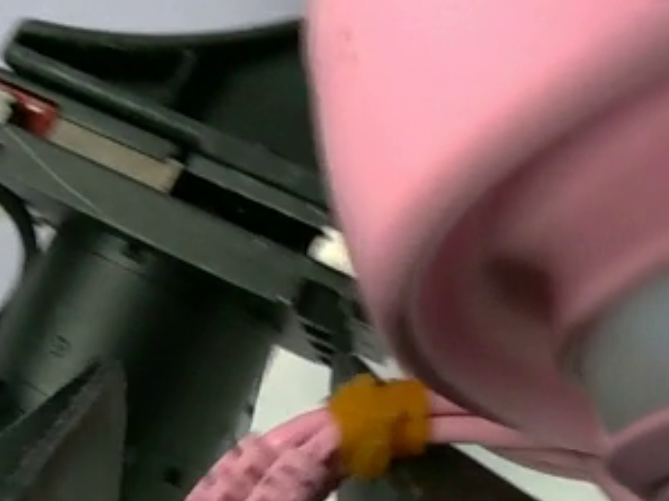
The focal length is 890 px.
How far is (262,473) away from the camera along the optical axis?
0.100 metres

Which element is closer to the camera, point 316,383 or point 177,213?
point 177,213

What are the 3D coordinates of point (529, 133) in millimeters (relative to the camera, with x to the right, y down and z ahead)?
(14, -9, 67)

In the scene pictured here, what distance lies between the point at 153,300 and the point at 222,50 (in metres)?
0.057

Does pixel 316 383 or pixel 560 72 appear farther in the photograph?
pixel 316 383

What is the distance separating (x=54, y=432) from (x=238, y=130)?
0.095 m

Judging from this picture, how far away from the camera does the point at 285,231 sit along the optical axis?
0.173m

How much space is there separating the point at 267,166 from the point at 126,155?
28 mm

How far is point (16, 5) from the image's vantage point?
51.3 centimetres

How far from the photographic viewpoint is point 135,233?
0.171 metres

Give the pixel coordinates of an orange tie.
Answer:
[377, 426]

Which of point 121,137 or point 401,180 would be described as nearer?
point 401,180

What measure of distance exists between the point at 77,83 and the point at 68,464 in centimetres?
10.2

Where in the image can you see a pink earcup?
[656,106]

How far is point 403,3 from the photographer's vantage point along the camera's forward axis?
74mm

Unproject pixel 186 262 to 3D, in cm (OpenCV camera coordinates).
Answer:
(-2.9, 0.2, 17.1)

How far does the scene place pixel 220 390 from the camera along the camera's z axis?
18.0 cm

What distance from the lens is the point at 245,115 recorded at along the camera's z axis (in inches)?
7.41

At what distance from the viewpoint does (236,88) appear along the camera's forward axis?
191mm
